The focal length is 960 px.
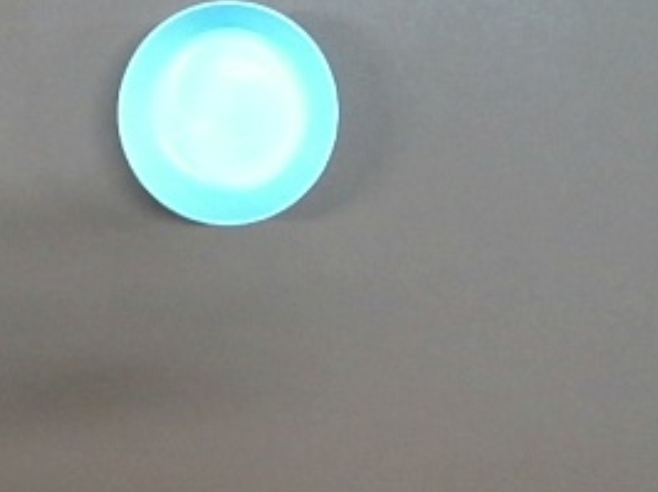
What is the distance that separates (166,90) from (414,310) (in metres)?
0.197

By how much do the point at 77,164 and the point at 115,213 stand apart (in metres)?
0.036

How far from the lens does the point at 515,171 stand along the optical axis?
57.9 centimetres

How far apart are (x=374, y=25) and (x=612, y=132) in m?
0.149

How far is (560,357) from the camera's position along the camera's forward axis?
0.603 metres

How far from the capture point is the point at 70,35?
0.546m

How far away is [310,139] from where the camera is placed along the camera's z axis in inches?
21.79

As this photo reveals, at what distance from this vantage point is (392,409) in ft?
1.976

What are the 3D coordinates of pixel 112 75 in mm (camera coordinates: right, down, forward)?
(-125, -98, 552)

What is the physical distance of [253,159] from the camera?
1.839 feet

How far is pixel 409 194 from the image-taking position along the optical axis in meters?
0.577

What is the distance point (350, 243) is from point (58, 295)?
181 mm

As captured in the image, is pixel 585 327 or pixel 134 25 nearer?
pixel 134 25

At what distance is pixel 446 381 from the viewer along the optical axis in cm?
60.1

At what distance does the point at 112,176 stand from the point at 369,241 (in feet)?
0.517

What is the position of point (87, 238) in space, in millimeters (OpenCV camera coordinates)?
(-146, -5, 569)

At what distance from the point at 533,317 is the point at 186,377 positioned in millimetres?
214

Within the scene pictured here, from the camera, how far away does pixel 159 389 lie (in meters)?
0.590

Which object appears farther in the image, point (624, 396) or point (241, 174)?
point (624, 396)

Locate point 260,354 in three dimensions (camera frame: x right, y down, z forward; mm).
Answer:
(-43, 68, 590)

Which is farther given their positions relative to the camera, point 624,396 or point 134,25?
point 624,396
